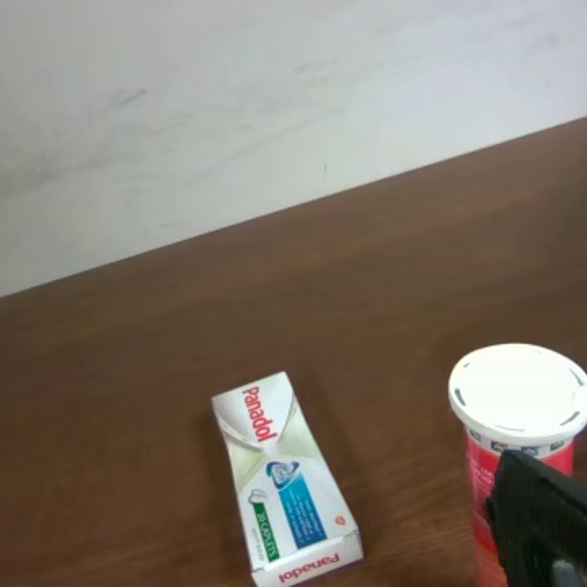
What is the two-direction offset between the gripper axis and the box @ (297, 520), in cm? 2.8 cm to the right and 13.3 cm down
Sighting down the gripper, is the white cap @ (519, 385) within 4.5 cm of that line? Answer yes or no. No
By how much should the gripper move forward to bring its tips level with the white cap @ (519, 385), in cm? 4.9 cm
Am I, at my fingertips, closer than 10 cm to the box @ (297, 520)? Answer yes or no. No
